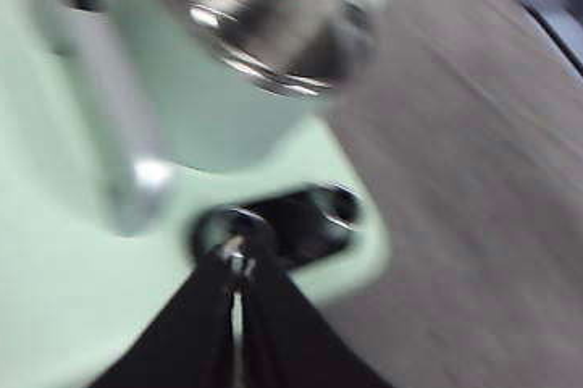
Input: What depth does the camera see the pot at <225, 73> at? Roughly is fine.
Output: 373 millimetres.
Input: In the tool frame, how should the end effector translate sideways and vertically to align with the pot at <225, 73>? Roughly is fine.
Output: Left: 7 millimetres, then down: 52 millimetres.
